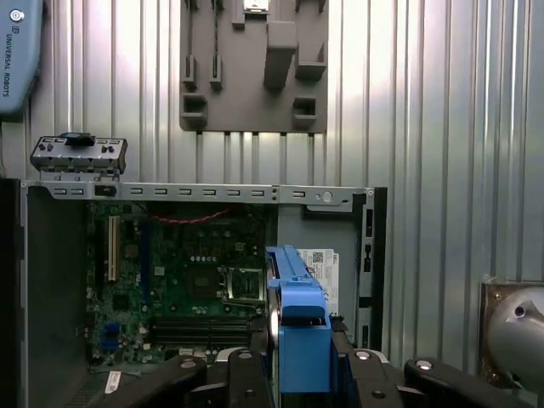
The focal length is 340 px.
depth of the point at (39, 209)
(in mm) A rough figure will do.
Approx. 328 mm.
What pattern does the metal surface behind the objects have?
It has straight parallel grooves running up and down the image.
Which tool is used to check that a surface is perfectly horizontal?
A spirit level
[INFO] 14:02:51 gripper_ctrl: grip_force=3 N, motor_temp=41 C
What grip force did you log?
3 N
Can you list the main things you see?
Open computer case, green circuit board, blue part, black gripper, grey fixture, grooved metal surface
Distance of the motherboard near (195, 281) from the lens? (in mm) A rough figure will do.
Approx. 461 mm.
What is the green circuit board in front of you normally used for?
It connects a computer's processor, memory and other parts so they can work together.
